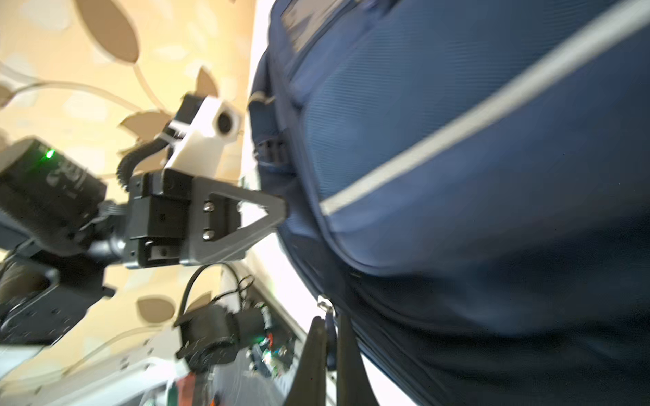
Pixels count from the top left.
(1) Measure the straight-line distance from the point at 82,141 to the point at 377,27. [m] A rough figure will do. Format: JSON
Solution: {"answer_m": 0.65}
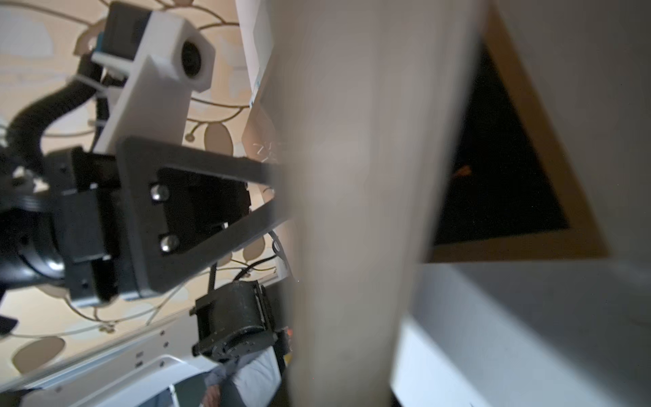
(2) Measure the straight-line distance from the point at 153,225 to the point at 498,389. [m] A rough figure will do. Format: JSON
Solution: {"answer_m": 0.17}
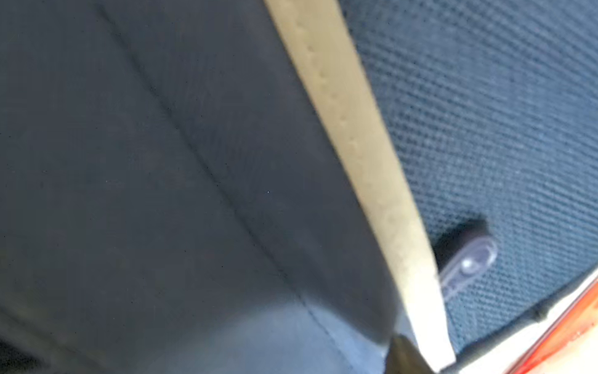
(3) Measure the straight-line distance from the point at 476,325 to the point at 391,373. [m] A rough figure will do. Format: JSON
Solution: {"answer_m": 0.06}
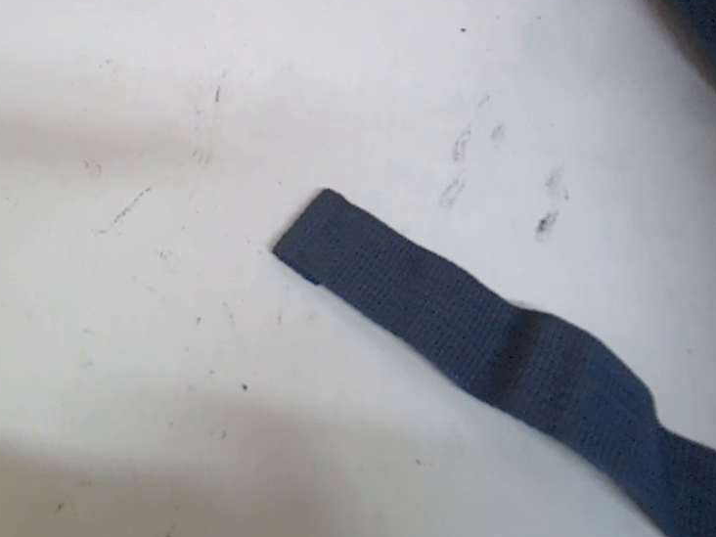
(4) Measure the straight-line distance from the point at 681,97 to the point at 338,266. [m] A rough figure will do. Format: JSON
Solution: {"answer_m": 0.12}
